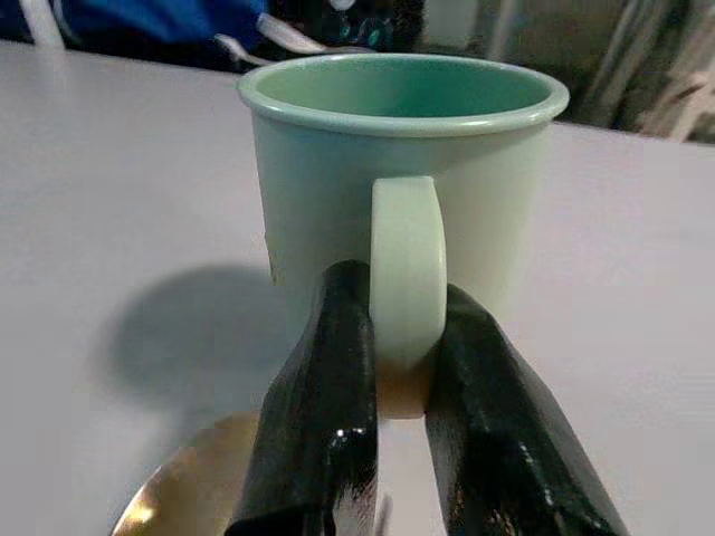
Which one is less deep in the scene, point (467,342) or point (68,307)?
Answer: The closer one is point (467,342).
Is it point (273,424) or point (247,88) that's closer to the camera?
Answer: It looks like point (273,424) is nearer.
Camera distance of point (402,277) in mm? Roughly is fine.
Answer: Approximately 72 mm.
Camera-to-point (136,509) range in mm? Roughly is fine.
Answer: That's 125 mm.
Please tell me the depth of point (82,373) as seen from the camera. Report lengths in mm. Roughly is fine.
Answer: That's 167 mm.
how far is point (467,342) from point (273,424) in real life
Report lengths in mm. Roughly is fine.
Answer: Best guess: 30 mm.
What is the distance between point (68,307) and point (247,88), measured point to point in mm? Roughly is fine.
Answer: My estimate is 135 mm.
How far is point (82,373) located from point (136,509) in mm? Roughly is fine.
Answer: Looks like 64 mm.
